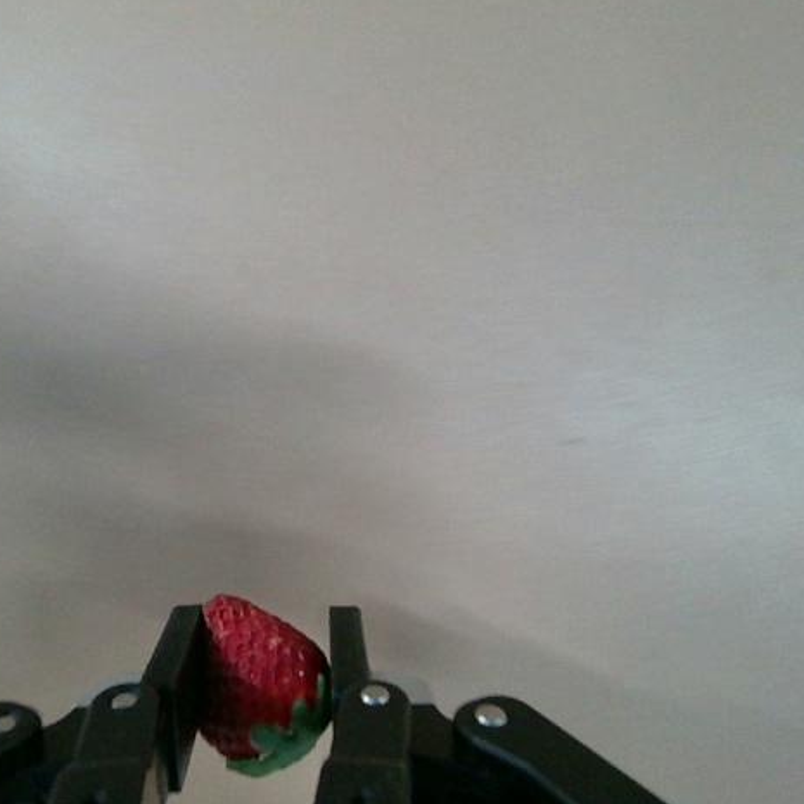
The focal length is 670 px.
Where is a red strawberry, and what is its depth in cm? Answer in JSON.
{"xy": [265, 709], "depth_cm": 13.0}
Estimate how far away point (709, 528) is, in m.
0.193
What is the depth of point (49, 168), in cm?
22.0
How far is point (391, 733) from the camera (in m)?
0.105
